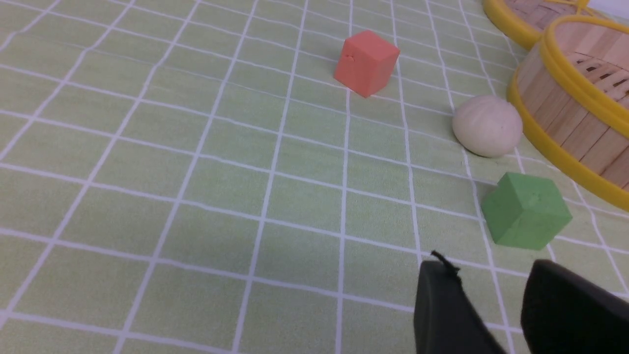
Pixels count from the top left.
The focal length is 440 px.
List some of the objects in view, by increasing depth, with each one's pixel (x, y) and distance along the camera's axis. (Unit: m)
green block: [524, 211]; 0.269 m
white ball: [487, 126]; 0.334 m
yellow rimmed basket: [570, 93]; 0.351 m
red block: [366, 64]; 0.352 m

